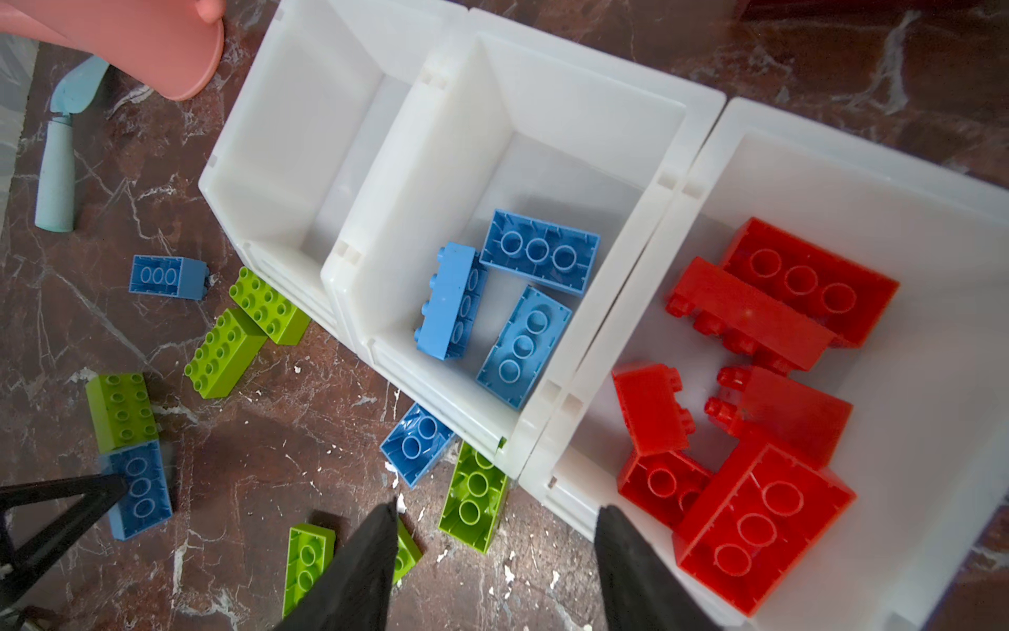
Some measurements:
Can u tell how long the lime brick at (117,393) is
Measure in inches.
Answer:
2.4 in.
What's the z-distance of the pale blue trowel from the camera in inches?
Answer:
14.2 in.
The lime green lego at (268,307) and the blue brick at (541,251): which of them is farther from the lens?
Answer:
The lime green lego.
